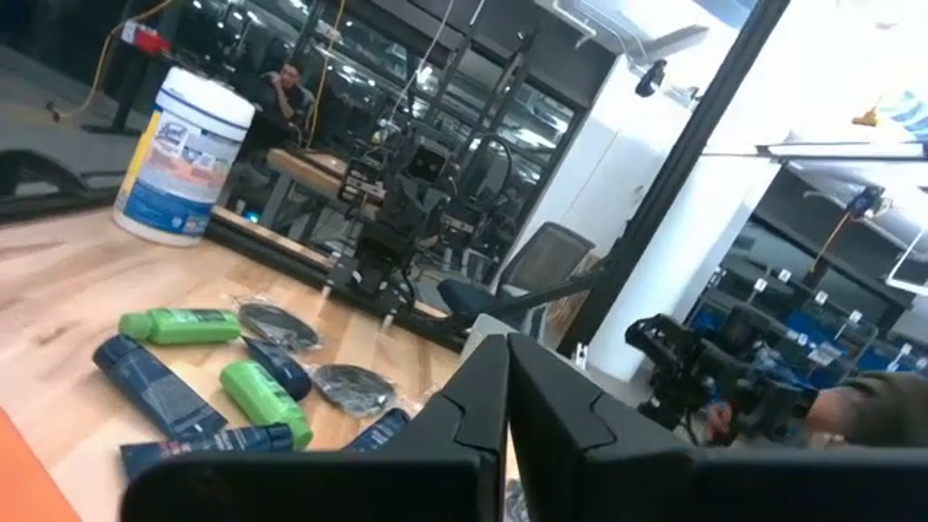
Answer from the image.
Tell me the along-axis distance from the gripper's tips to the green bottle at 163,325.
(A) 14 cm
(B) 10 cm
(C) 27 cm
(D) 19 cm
C
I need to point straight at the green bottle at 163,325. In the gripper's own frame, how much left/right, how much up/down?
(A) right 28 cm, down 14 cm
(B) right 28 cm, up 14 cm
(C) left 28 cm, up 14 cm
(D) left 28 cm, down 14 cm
D
